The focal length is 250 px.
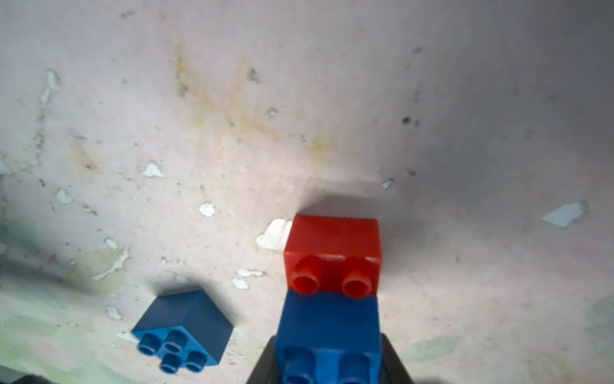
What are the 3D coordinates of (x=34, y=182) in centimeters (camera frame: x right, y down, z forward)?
(-11.4, -0.4, 11.4)

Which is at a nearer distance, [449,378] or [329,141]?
[329,141]

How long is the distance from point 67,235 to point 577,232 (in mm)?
213

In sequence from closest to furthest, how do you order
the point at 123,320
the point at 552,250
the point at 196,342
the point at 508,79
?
the point at 508,79, the point at 552,250, the point at 196,342, the point at 123,320

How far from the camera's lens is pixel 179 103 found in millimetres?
86

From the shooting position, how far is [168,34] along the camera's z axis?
0.076 m

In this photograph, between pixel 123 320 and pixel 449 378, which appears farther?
pixel 123 320

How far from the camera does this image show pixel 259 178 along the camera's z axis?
0.094m

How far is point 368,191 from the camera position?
89mm

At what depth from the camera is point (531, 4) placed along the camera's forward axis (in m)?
0.058

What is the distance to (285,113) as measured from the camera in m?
0.081

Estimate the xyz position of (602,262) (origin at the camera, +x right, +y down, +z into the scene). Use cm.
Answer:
(10.9, 2.4, 8.7)

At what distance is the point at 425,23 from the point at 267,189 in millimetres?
67

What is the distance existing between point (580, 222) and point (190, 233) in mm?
148

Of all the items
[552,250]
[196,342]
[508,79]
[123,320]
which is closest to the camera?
[508,79]

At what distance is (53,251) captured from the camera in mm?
137

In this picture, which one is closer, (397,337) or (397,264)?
(397,264)

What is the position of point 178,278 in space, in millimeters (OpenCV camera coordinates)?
(-64, 41, 131)

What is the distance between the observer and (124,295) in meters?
0.147

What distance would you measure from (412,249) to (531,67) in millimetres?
64

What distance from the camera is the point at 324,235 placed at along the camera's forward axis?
8.8 centimetres

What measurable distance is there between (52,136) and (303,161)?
0.311 feet

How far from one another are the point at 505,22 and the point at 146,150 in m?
0.116
